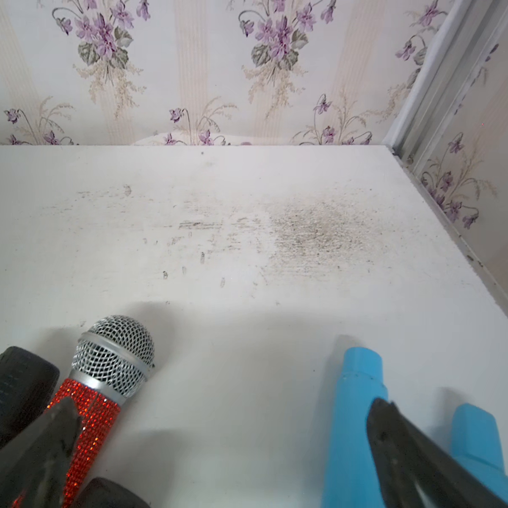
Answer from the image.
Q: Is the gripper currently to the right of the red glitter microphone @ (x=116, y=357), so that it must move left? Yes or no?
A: Yes.
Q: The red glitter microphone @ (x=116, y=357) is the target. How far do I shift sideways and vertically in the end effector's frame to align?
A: Left: 6.2 cm, down: 4.1 cm.
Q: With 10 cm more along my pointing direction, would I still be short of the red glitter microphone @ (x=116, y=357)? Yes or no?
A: No.
